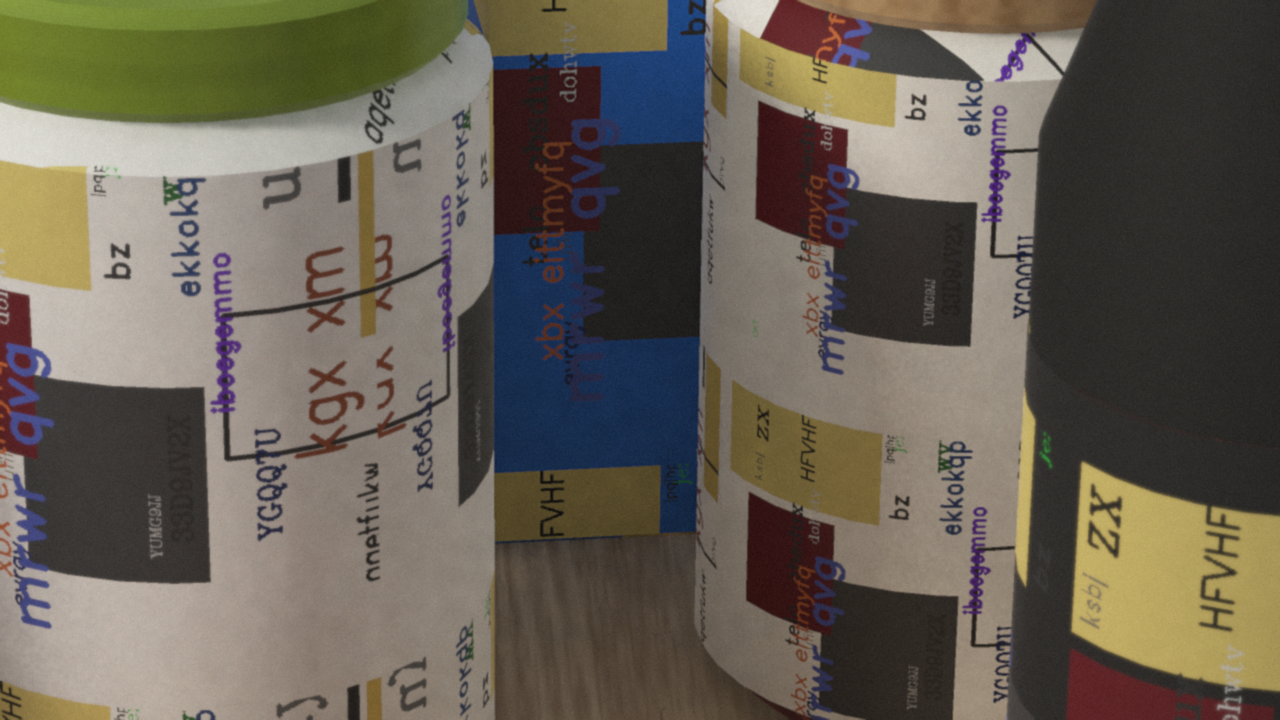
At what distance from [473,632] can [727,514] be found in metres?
0.06

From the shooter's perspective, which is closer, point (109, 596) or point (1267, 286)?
point (1267, 286)

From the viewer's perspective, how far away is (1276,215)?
1.477ft

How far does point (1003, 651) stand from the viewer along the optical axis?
0.62 meters

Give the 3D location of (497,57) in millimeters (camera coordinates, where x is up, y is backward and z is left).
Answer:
(46, -655, 22)

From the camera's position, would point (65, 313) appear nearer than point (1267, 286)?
No

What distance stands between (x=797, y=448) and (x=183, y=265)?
113mm

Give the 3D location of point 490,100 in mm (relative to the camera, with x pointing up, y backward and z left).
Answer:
(34, -566, 20)

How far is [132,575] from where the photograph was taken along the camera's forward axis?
0.55 metres

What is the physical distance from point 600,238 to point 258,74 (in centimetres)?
14.6

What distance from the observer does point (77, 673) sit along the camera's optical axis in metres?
0.56

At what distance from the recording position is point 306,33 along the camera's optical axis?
531mm

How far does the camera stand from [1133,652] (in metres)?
0.48

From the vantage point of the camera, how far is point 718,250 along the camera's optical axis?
617 millimetres

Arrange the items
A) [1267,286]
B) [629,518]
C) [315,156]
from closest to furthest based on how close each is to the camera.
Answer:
[1267,286]
[315,156]
[629,518]

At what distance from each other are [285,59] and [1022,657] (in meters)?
0.12

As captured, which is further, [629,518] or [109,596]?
[629,518]

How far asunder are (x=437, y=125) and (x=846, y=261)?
0.07 m

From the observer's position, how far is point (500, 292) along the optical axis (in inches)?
26.43

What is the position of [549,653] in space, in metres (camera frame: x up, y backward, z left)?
(-0.045, -0.657, 0.014)

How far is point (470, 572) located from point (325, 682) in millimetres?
28

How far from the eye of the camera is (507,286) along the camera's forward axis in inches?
26.42

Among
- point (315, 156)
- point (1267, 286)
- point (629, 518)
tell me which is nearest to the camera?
point (1267, 286)
